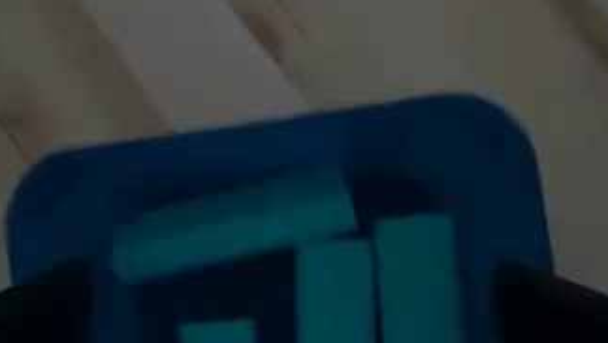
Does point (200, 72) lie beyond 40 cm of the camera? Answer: no
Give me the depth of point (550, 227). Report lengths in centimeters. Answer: Roughly 20.9 cm from the viewpoint.
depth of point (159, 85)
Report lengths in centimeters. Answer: 21.3 cm from the camera.
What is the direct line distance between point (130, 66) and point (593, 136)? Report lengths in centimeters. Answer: Around 15.8 cm.
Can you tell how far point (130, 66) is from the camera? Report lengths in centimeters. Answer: Point (130, 66) sits about 21.4 cm away.
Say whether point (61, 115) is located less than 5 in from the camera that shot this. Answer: no
